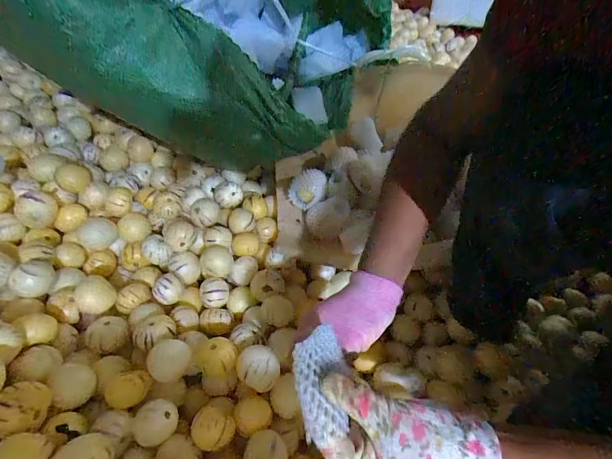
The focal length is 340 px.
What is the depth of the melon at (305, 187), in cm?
60.8
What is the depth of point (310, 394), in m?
0.260
